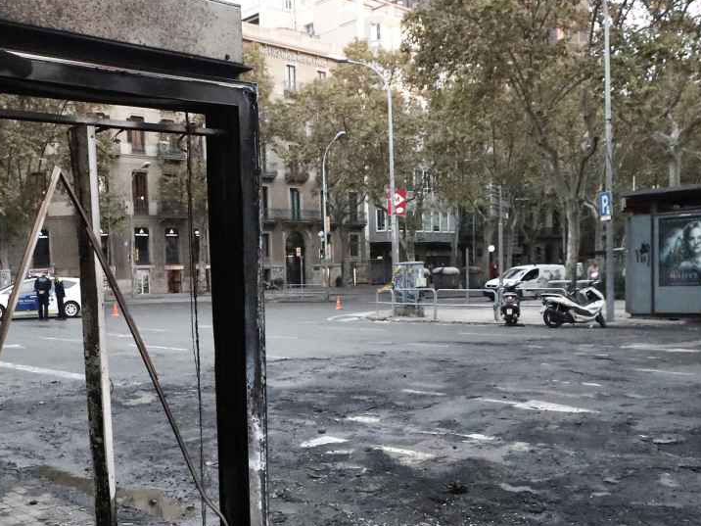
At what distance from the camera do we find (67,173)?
3163 mm

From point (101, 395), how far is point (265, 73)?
153 ft

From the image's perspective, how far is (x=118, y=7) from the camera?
2688mm

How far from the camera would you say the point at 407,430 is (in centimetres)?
803

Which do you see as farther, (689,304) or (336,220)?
(336,220)

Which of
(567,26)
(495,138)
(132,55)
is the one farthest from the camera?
(495,138)

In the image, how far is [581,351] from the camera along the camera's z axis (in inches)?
591

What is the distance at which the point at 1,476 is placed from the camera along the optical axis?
6314 mm

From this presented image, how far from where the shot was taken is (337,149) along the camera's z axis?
48.1 m

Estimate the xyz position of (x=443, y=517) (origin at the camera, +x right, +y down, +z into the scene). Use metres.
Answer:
(0.54, 1.55, 5.40)

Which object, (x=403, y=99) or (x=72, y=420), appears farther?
(x=403, y=99)

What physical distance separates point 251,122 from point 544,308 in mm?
18604

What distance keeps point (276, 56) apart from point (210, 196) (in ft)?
172

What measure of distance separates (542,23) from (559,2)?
23.6 inches

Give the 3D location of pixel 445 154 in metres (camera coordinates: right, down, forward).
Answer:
(4.28, -5.14, 43.95)

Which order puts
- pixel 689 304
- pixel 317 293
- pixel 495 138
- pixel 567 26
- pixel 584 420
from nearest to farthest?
1. pixel 584 420
2. pixel 689 304
3. pixel 567 26
4. pixel 495 138
5. pixel 317 293

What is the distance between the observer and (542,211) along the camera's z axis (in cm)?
6027

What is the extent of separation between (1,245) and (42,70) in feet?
135

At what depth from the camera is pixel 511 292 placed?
22.1 m

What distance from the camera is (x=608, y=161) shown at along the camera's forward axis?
21.7 meters

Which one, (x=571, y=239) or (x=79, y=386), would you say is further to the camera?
(x=571, y=239)

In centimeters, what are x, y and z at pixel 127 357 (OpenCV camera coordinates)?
(-380, 160, 1437)

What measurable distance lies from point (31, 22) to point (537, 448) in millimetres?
5863
